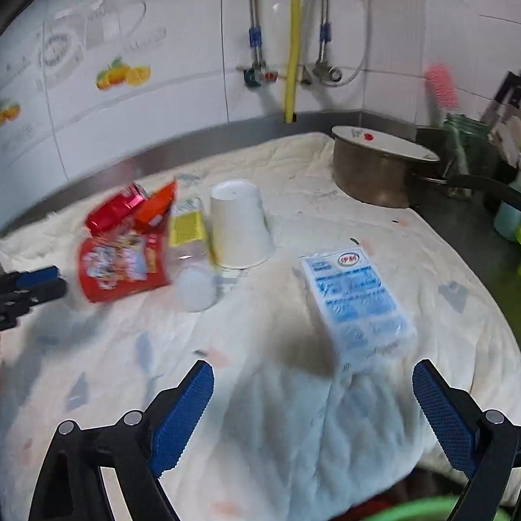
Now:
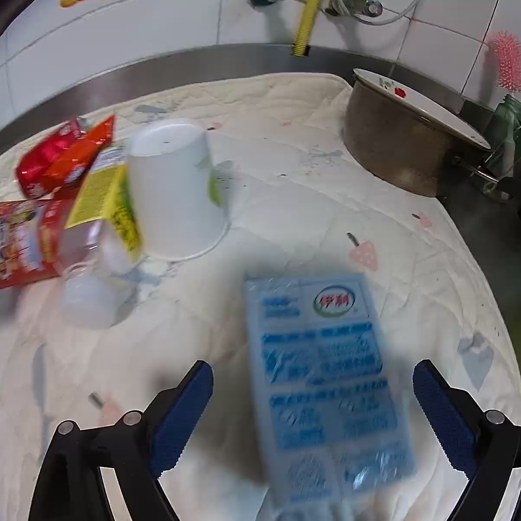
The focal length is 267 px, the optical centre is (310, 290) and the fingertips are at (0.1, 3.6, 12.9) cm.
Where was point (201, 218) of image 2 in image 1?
[260, 240]
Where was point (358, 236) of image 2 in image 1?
[357, 239]
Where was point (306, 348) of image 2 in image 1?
[338, 280]
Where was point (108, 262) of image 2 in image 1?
[203, 268]
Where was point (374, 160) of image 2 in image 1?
[358, 190]
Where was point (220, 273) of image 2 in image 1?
[276, 270]
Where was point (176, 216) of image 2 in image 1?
[246, 237]
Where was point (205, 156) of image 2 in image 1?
[260, 199]
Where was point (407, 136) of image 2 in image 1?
[377, 168]
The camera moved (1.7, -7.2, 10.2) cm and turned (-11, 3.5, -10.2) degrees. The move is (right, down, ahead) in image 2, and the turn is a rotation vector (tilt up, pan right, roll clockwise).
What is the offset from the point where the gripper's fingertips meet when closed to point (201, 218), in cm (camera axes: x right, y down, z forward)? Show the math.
In image 1: (260, 240)
Lens distortion: too large to triangulate
Depth by eye ≈ 16.3 cm
Right of the camera ≈ -7.3 cm
Down from the camera ≈ -4.7 cm
From the fingertips = (right, down, depth) − fingertips = (-7.3, -4.7, 16.3) − (0.1, 3.6, 12.9) = (-7.4, -8.3, 3.4) cm
Would closing now pinch that exact spot? no
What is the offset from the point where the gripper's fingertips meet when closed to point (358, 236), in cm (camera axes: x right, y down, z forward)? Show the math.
In image 1: (357, 239)
Lens distortion: small
Corrected for the turn = (357, 239) rotated by (11, -3.5, 10.2) degrees = (356, 193)
Shift in y = 193 − 236 = -43 px
Pixels from centre = 193 − 290 = -97 px
Depth = (focal length × move down − pixels from centre × move ahead) / shift = (267 × (-7.2) − (-97) × 10.2) / (-43) = (-1922.4 − (-989.4)) / (-43) = -933 / (-43) = 21.7 cm
Right of the camera = (x − centre x) × depth / focal length = (358 − 310) × 21.7 / 267 = 3.9 cm
Down from the camera = (y − centre y) × depth / focal length = (236 − 290) × 21.7 / 267 = -4.4 cm
From the fingertips = (right, down, depth) − fingertips = (3.9, -4.4, 21.7) − (0.1, 3.6, 12.9) = (3.8, -8.0, 8.8) cm
Would closing now pinch that exact spot? no
